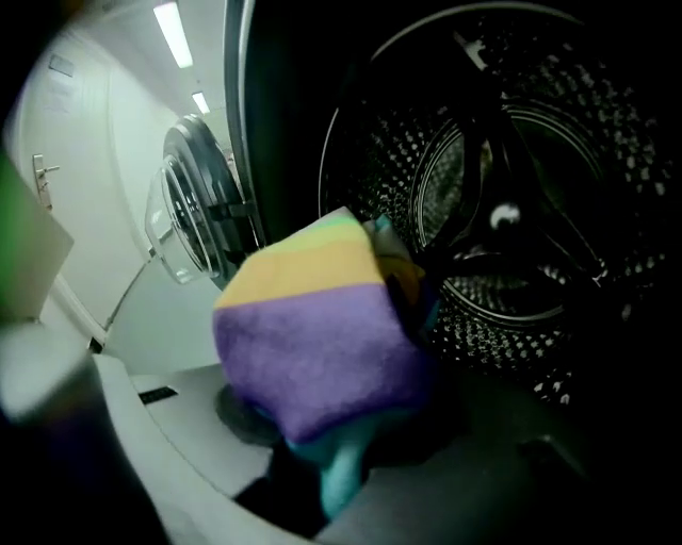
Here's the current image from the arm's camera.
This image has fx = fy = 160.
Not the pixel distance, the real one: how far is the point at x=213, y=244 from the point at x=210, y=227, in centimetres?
approx 3.6 cm
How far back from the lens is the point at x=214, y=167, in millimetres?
171 mm.
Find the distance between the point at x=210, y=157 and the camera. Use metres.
I'd estimate 0.161 m.
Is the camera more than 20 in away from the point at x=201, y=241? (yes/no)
no
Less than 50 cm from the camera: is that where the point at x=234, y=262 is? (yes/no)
yes
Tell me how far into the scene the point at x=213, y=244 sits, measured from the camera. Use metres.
Looks like 0.251 m.
